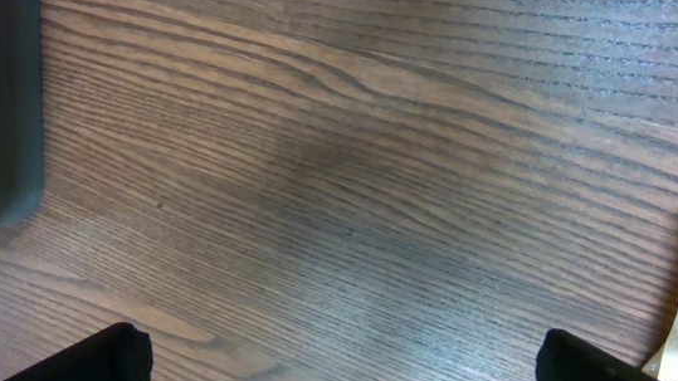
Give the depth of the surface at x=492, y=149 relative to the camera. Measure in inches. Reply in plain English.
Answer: In camera coordinates, the surface at x=492, y=149 has a depth of 6.4 in.
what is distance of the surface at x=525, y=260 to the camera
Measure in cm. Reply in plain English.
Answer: The camera sees the surface at x=525, y=260 at a depth of 16.8 cm.
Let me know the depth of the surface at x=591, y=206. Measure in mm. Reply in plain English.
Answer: The surface at x=591, y=206 is at a depth of 156 mm.
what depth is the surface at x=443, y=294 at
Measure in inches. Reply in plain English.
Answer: Measured from the camera, the surface at x=443, y=294 is 7.2 in away.
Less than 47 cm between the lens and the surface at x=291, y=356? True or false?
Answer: true
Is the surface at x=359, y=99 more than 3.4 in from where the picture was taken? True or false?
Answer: true
